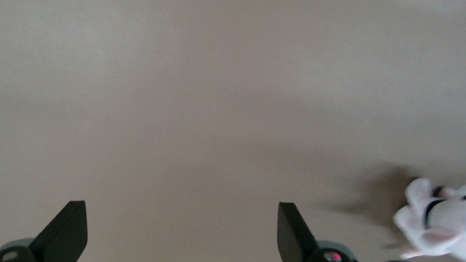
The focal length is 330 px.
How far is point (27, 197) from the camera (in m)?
0.576
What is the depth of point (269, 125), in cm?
57.0
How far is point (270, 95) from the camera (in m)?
0.565
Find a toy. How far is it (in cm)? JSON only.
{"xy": [432, 221], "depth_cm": 48.3}
